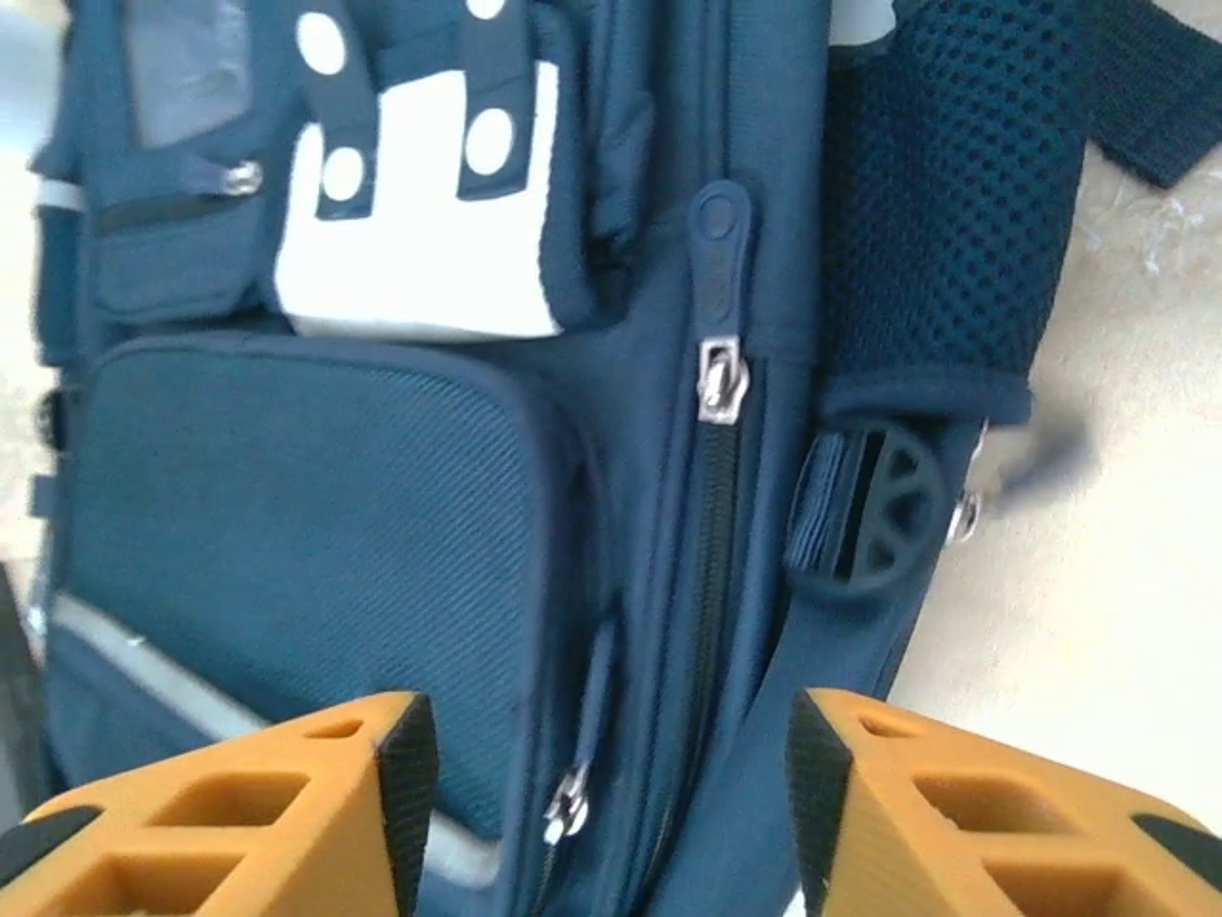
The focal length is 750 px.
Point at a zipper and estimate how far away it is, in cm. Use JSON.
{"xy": [716, 381], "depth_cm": 14.4}
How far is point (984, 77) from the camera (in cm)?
12.4
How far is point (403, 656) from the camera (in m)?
0.174
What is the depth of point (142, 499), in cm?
25.0
